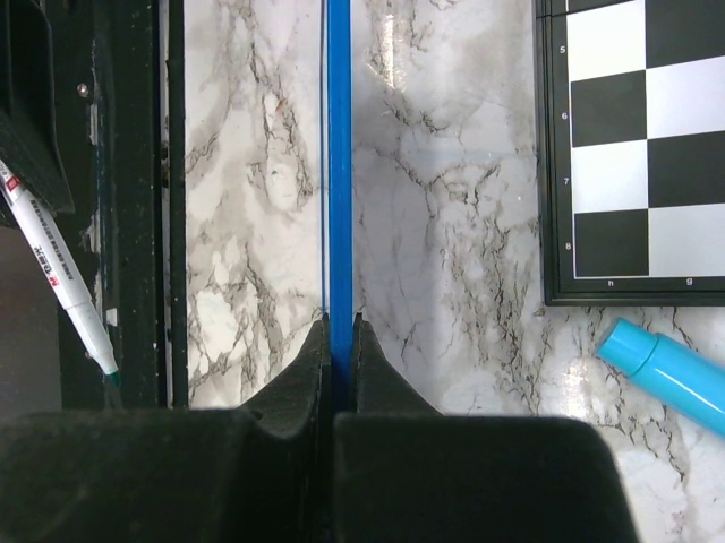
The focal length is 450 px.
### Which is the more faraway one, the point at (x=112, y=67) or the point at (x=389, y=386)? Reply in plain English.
Comparing the point at (x=389, y=386) and the point at (x=112, y=67), the more distant object is the point at (x=112, y=67).

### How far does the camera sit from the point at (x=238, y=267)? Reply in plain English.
Looking through the camera, the point at (x=238, y=267) is about 350 mm away.

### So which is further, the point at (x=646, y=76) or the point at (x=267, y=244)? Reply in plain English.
Checking the point at (x=646, y=76) against the point at (x=267, y=244), the farther from the camera turns out to be the point at (x=267, y=244).

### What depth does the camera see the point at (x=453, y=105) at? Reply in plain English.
Along the camera's viewing axis, the point at (x=453, y=105) is 282 mm out.

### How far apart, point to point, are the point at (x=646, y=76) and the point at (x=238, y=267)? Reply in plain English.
The vector from the point at (x=646, y=76) to the point at (x=238, y=267) has a length of 291 mm.

